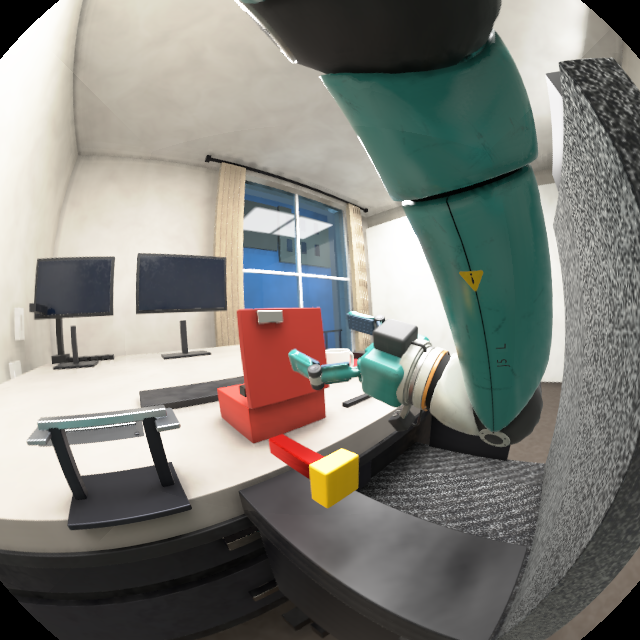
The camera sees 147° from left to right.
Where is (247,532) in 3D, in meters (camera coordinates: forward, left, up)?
(0.264, 0.108, -0.316)

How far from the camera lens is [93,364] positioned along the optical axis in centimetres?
89.0

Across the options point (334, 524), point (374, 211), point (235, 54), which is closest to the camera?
point (334, 524)

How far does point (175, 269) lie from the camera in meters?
1.31

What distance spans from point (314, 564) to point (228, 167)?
288.5cm

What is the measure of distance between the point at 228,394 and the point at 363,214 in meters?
4.23

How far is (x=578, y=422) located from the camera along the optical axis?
181 mm

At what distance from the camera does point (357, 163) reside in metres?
2.47

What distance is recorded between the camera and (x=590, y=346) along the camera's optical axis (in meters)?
0.17

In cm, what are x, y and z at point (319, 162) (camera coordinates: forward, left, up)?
(244.1, 0.6, 179.1)

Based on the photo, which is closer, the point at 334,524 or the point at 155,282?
the point at 334,524

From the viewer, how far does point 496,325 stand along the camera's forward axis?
0.322 ft

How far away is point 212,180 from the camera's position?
2310 mm

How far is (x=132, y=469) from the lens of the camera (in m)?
0.21

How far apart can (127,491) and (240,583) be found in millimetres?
303

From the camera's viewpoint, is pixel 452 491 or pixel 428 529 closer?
pixel 428 529

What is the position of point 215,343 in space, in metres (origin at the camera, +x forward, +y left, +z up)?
(2.360, 1.057, -0.238)

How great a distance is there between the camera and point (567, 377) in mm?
299

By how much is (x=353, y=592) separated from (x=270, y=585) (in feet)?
1.24

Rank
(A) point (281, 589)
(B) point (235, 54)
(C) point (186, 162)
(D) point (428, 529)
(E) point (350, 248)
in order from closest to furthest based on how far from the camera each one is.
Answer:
(D) point (428, 529)
(A) point (281, 589)
(B) point (235, 54)
(C) point (186, 162)
(E) point (350, 248)

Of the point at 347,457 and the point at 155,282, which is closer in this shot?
the point at 347,457

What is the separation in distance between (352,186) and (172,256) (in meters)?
2.62

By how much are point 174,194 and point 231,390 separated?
2.53 metres
